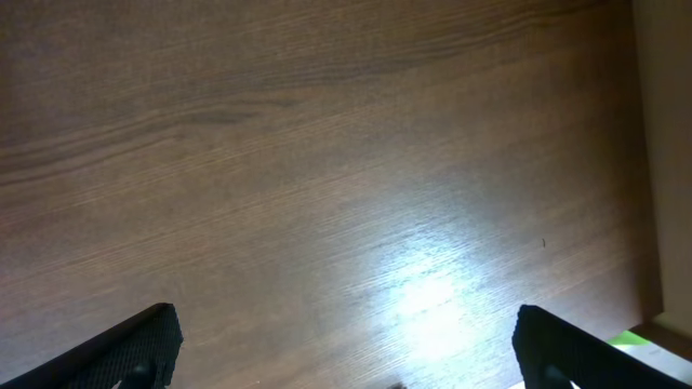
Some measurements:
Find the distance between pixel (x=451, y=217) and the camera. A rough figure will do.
I'd estimate 359 mm.
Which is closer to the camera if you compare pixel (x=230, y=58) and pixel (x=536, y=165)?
Pixel (x=230, y=58), by the look of it.
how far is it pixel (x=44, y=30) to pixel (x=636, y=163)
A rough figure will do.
Approximately 592 mm.
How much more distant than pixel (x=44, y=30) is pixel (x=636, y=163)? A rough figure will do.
Something like 143 mm.
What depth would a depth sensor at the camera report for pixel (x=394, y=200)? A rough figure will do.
Estimated at 343 mm.
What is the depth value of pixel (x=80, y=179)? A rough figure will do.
The camera is 282 mm from pixel (x=80, y=179).
